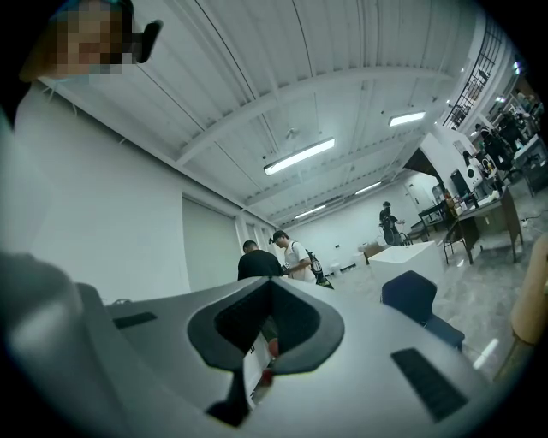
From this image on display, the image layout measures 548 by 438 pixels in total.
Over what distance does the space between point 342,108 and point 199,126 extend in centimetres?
197.2

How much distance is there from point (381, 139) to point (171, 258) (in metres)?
4.413

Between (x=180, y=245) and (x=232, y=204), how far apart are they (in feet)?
5.613

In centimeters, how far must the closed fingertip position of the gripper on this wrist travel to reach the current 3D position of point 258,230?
385.9

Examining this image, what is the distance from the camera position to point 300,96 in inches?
41.21

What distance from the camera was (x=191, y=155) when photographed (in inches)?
50.57

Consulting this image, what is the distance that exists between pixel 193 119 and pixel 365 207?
559.7 centimetres

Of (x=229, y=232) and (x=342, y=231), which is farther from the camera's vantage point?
(x=342, y=231)

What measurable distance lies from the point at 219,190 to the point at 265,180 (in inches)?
38.17

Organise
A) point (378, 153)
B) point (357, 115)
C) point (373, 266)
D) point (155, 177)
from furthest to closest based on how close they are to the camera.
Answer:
point (378, 153) → point (373, 266) → point (357, 115) → point (155, 177)

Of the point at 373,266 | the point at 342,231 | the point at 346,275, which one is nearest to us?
the point at 373,266

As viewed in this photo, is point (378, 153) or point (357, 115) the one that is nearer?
point (357, 115)

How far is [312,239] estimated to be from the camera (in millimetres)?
4946

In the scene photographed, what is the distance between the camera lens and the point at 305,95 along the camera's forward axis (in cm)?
104.7

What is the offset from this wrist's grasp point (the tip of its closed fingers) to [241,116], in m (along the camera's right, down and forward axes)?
(-0.324, -1.045, 1.012)

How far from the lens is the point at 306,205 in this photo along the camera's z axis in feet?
14.345

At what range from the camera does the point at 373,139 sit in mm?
2312

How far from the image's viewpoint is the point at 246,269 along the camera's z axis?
1.319 meters

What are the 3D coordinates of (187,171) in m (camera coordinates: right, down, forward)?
(-1.121, -0.567, 1.484)

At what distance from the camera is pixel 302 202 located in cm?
439.8

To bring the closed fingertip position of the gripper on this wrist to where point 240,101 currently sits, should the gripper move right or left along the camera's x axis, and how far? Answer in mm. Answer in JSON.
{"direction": "left", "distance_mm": 347}

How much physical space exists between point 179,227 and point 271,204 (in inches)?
109.80

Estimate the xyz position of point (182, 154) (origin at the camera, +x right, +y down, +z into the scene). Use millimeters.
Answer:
(-1071, -713, 1276)

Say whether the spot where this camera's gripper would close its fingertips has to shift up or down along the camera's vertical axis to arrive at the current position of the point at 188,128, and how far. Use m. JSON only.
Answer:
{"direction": "up", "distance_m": 1.007}

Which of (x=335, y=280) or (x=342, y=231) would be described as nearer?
(x=335, y=280)

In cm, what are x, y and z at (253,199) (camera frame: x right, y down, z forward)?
(-47.4, -36.0, 306.3)

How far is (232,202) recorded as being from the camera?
9.332 ft
